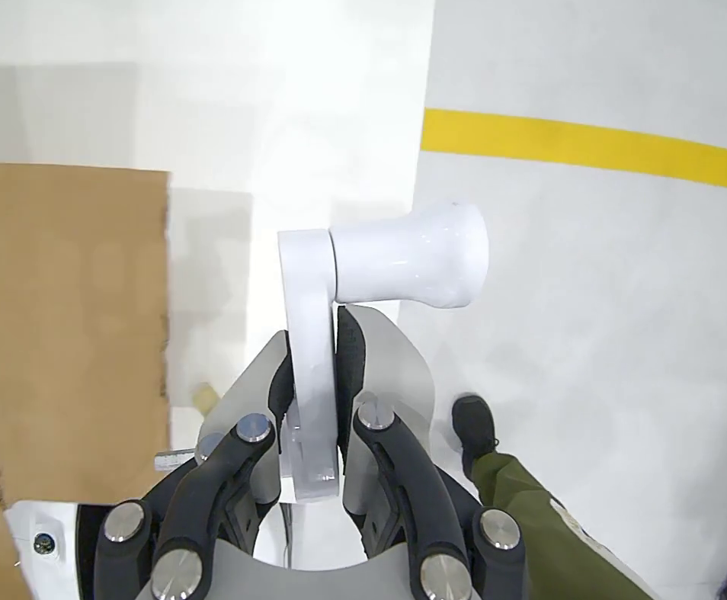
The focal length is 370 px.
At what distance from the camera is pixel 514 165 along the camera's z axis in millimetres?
997

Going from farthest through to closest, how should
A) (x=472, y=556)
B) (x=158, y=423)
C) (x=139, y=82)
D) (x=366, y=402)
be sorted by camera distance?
1. (x=139, y=82)
2. (x=158, y=423)
3. (x=366, y=402)
4. (x=472, y=556)

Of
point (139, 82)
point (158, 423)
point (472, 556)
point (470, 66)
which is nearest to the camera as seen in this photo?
point (472, 556)

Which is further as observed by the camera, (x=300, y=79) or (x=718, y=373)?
(x=718, y=373)

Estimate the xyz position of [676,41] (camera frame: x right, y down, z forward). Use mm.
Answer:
(855, -706, 1020)

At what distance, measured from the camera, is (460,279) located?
11.0 cm

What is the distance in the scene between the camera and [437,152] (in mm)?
966

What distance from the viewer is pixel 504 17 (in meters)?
0.955

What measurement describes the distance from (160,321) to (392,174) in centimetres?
25.4

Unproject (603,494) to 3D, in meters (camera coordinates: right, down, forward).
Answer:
(0.761, 0.618, 1.137)

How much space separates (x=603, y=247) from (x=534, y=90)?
456 mm

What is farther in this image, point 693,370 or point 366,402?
point 693,370

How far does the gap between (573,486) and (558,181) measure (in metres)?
0.911

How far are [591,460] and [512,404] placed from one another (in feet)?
1.098

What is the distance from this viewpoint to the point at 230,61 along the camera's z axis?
33.6 cm

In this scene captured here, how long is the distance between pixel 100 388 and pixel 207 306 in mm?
165

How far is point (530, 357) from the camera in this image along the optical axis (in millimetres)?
1067

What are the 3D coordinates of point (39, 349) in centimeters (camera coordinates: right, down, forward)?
(-19.8, 3.0, 19.9)

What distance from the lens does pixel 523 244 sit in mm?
1025

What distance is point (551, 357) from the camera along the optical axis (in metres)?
1.074

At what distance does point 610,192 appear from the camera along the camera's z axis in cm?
103.8

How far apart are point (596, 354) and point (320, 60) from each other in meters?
1.096
